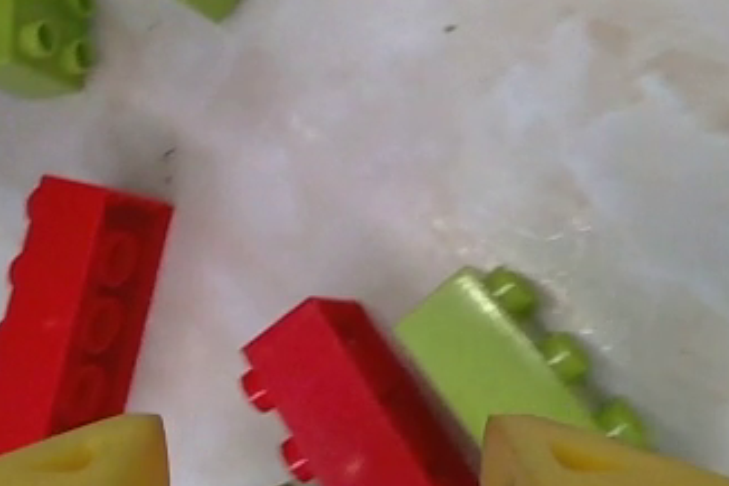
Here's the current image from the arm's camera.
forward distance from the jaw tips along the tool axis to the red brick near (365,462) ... 53 millimeters
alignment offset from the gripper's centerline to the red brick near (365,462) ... 8 millimeters right, 57 millimeters down
